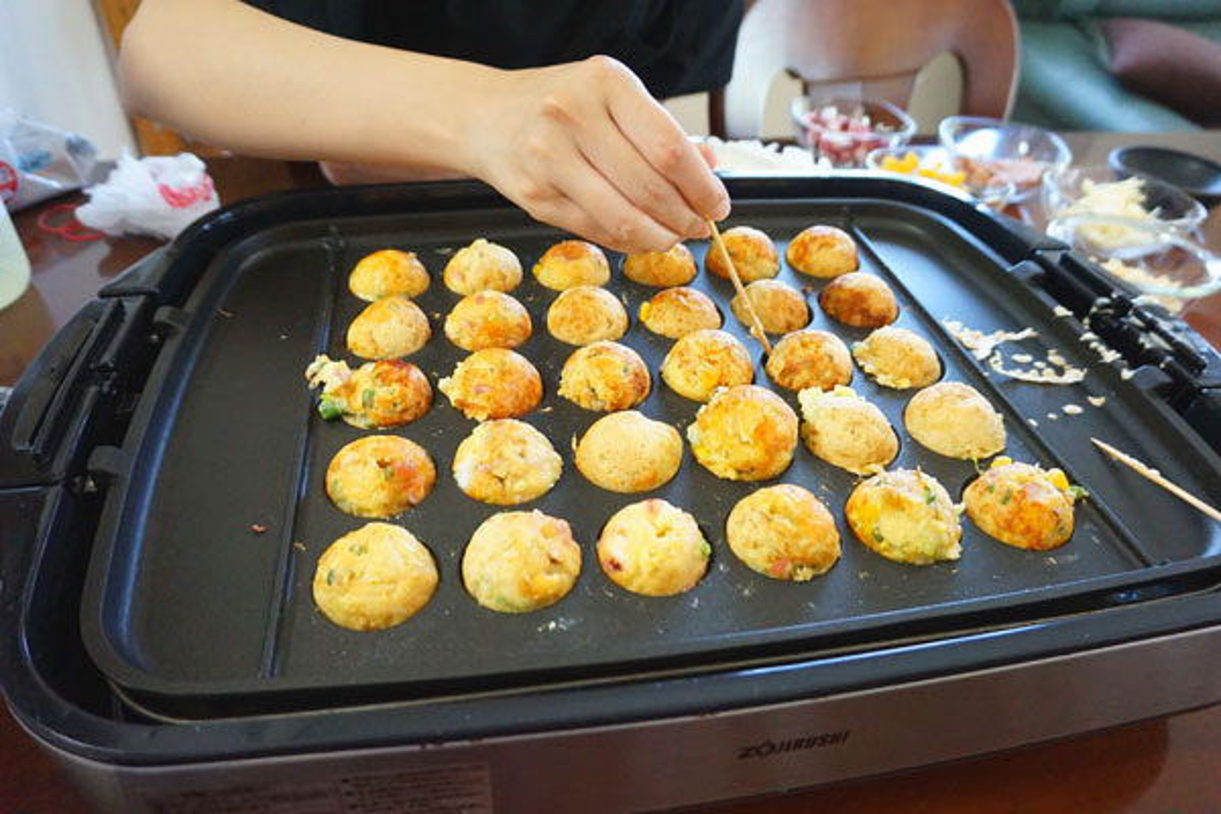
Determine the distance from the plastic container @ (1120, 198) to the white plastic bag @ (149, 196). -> ~61.7 cm
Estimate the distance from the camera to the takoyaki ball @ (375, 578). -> ~38.3 cm
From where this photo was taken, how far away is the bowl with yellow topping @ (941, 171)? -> ~67.6 cm
